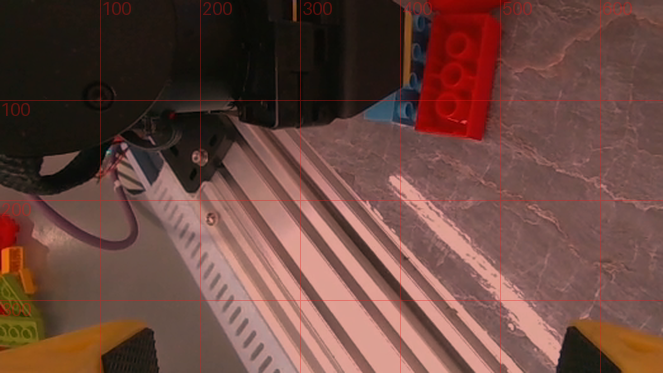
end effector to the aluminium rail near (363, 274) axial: 7.0 in
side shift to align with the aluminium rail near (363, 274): 0.2 in to the right
